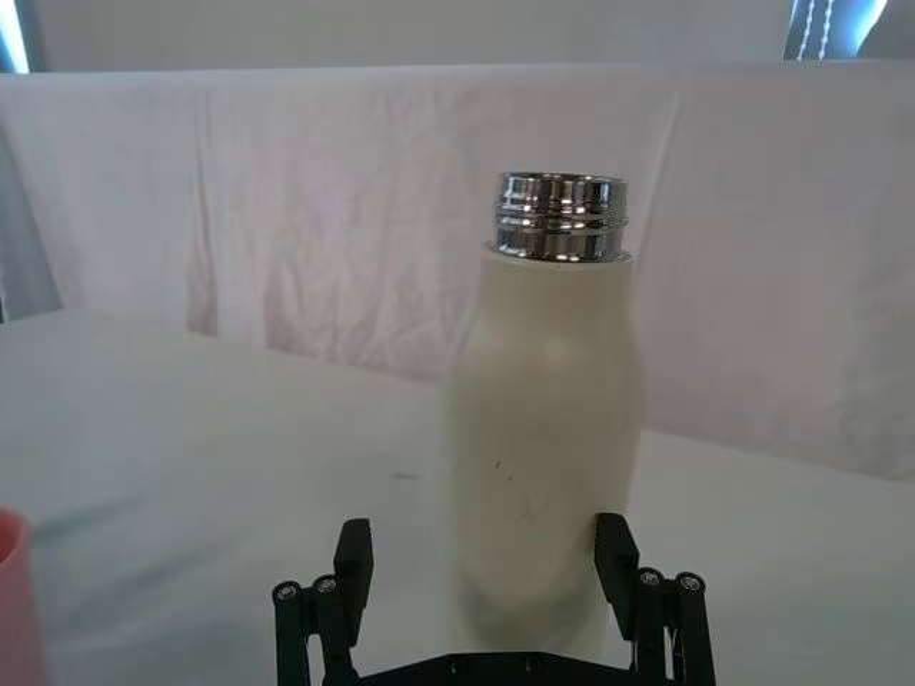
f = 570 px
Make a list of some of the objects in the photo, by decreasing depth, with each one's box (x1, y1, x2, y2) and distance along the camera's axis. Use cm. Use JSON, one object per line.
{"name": "white curtain", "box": [0, 61, 915, 477], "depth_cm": 63.1}
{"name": "cream metal bottle", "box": [446, 173, 642, 660], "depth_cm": 14.9}

